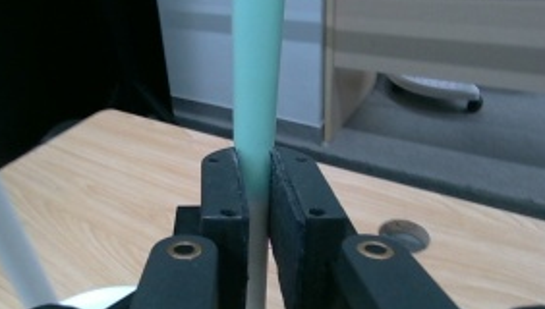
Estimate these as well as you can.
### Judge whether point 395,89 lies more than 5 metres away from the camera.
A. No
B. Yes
A.

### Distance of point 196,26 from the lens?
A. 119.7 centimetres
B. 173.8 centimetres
B.

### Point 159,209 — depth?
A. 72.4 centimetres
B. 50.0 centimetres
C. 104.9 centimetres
B.

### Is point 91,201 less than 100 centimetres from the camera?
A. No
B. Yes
B.

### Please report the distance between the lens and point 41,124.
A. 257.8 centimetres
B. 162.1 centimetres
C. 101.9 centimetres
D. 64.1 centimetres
B.

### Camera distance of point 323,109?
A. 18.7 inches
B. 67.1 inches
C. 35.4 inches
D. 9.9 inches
B.

